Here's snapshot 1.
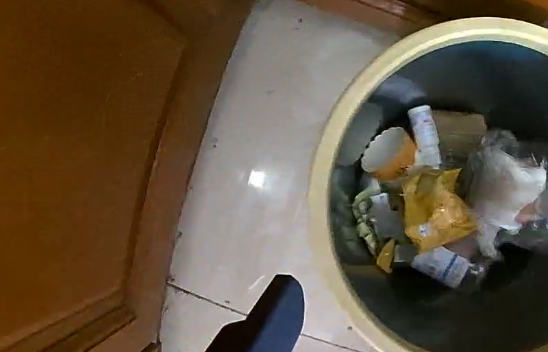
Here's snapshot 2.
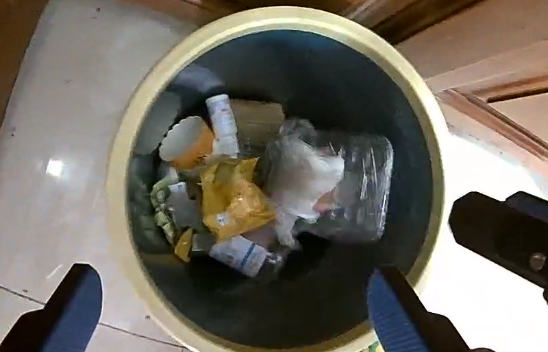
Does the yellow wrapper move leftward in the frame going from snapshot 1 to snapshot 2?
yes
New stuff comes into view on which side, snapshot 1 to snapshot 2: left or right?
right
